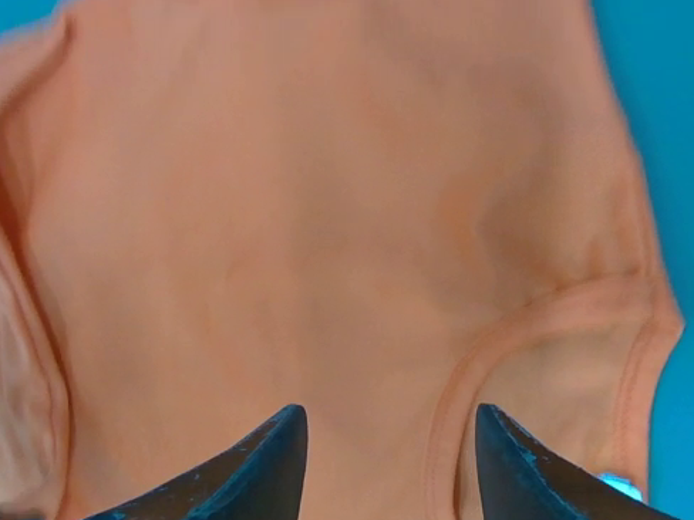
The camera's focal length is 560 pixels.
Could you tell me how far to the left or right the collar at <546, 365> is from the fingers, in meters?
0.059 meters to the right

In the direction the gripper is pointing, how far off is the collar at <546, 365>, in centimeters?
about 5.0 centimeters

